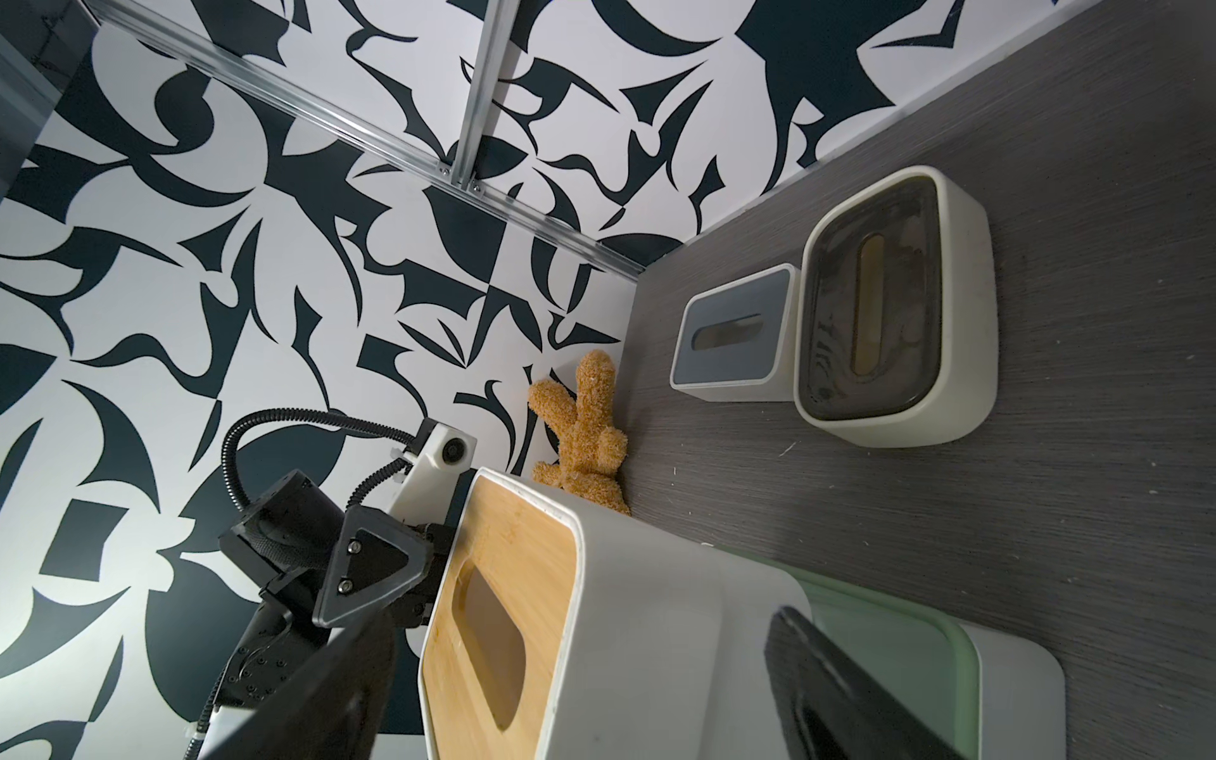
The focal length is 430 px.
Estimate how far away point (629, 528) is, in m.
0.16
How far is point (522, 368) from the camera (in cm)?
85.2
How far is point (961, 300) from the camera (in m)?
0.29
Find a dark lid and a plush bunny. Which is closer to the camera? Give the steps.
Dark lid: at (871, 283), depth ≈ 34.3 cm
Plush bunny: at (593, 441), depth ≈ 73.3 cm
Depths: 34.3 < 73.3
Closer to the camera: dark lid
